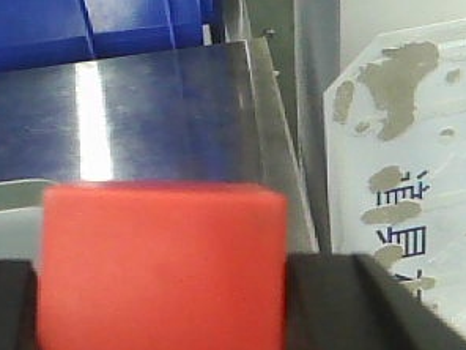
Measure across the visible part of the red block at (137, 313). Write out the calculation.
Actual size ≈ 3.3 cm
Edge pixels: (38, 311), (282, 317)
Size in the image = √((282 - 38)² + (317 - 311)²) = 244 px
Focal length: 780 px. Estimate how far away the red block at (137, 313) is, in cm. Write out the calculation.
Depth = focal length · actual size / size in the image = 780 · 3.3 / 244 = 10.5 cm
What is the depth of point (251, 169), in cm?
47.7
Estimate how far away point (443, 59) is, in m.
0.85
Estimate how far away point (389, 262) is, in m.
1.01
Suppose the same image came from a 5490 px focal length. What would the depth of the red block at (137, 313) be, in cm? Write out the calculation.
Depth = focal length · actual size / size in the image = 5490 · 3.3 / 244 = 74.2 cm
